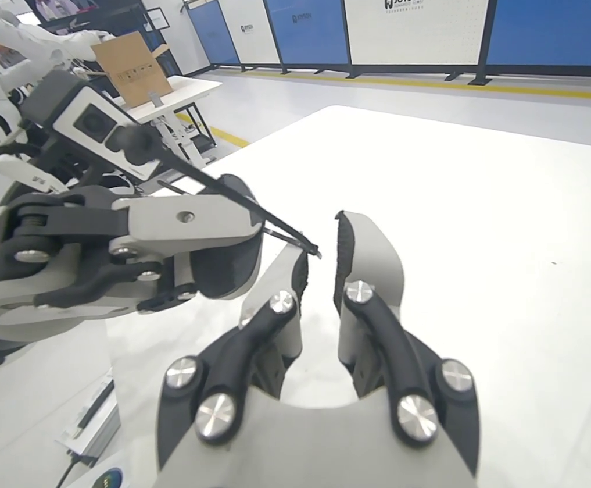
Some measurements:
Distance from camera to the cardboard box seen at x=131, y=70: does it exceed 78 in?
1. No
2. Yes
1

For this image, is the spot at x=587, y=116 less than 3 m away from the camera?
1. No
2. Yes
2

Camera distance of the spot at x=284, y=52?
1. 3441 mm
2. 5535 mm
1

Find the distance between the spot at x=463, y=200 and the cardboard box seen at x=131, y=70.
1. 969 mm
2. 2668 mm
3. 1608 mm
3

